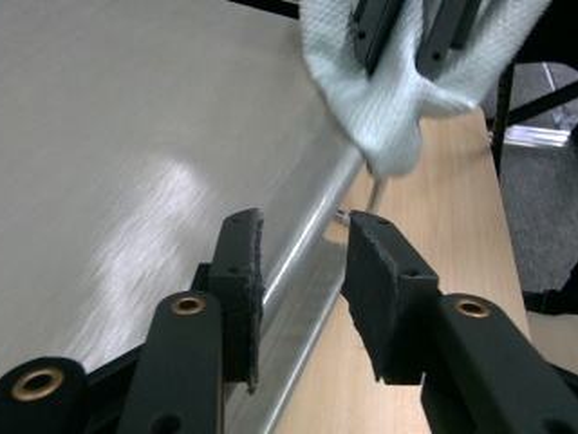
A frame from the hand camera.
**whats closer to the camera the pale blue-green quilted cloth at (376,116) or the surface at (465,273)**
the pale blue-green quilted cloth at (376,116)

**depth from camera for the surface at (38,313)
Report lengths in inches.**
4.2 in

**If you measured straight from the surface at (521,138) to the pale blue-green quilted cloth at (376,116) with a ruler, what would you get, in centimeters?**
137.4 cm

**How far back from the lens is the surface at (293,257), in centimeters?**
12.2 cm

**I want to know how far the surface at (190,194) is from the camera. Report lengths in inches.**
6.0 in

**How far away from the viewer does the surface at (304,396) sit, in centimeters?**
27.7 cm

